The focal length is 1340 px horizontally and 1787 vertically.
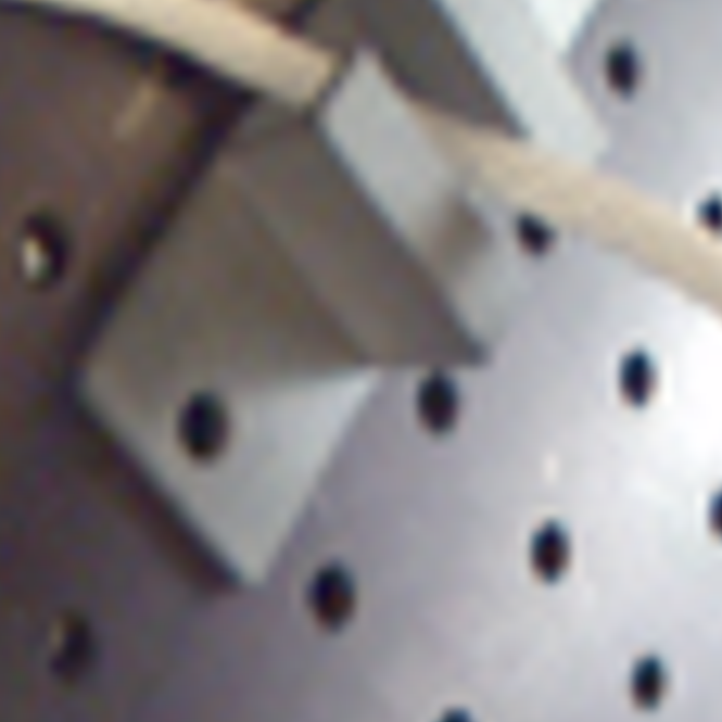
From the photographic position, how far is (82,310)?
0.152 meters

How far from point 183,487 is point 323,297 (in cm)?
2.5

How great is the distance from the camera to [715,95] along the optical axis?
200mm

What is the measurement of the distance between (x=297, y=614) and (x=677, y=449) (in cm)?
6.4

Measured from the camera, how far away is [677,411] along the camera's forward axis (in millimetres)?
196

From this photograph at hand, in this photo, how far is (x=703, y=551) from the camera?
0.651 ft

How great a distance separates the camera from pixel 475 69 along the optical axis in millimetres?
148

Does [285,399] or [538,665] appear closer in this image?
[285,399]

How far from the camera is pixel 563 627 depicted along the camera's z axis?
0.186 m

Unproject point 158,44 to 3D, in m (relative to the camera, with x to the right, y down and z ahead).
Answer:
(-0.025, -0.029, 0.158)

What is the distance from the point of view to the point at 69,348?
152 millimetres

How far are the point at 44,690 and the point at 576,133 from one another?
7.8cm

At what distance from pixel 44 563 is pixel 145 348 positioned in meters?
0.022

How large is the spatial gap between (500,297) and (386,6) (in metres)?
0.029

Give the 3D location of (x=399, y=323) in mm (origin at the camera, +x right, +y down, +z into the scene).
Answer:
(4, -3, 154)

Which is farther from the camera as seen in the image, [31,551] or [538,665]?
[538,665]

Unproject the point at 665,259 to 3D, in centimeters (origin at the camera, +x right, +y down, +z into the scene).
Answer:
(3.2, -0.8, 13.6)

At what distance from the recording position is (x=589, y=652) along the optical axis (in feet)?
0.616

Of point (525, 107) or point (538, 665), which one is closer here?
point (525, 107)

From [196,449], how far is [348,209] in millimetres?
35

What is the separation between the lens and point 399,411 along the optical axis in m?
0.173
